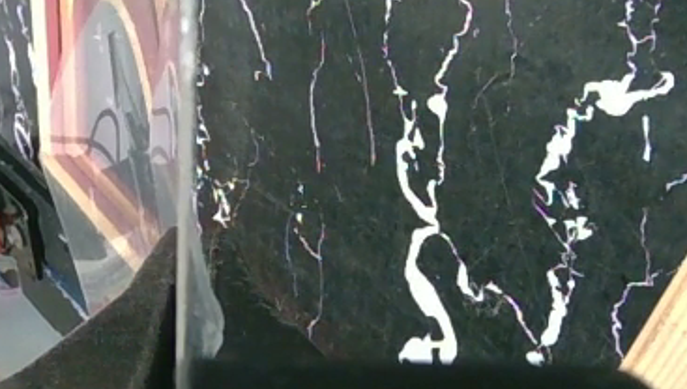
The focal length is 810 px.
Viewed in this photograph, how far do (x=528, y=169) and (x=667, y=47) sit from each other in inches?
2.08

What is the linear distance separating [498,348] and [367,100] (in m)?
0.089

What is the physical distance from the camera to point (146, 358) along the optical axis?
0.272ft

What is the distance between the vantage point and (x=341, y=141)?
0.286 m

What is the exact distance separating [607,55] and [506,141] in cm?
4.1

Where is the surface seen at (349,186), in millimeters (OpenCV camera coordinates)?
(1, -3, 291)

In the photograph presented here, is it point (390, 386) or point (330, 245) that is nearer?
point (390, 386)

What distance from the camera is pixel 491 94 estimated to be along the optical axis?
0.759 feet

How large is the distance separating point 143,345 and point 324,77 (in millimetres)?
202

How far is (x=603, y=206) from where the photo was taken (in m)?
0.219

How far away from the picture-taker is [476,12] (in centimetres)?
22.5

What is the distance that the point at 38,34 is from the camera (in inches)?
16.90

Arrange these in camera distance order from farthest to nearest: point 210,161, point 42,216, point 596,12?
point 42,216, point 210,161, point 596,12

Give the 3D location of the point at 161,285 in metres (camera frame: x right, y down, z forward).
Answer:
(-0.025, 0.012, 0.108)

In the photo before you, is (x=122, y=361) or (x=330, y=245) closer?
(x=122, y=361)

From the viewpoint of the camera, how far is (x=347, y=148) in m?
0.284

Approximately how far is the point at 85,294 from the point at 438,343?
0.329m

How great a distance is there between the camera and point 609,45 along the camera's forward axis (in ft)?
0.660

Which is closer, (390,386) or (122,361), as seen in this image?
(390,386)

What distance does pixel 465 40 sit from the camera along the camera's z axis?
232 millimetres

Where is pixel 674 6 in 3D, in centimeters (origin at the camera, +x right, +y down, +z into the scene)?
(7.2, -4.2, 18.7)

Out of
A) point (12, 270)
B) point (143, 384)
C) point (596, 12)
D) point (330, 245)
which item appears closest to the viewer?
point (143, 384)

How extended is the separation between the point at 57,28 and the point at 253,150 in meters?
0.164
